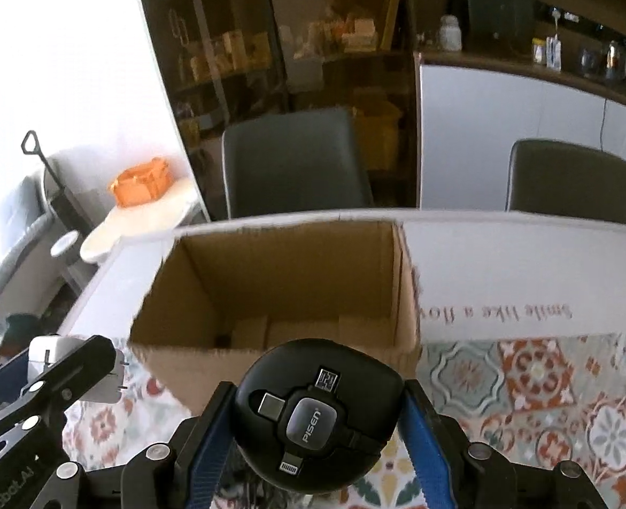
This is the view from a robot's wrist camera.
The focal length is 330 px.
<question>what's the gap in depth from the white charger block seen at column 45, row 350 to the cardboard box seen at column 407, row 278
Measure in m. Number only.</question>
<answer>0.131</answer>
<question>Length of the straight line joining the white charger block seen at column 45, row 350 and pixel column 416, row 32 in m? Number only.</question>
<answer>1.110</answer>
<question>Camera distance of pixel column 118, row 160 in m? Number only.</question>
<answer>1.569</answer>
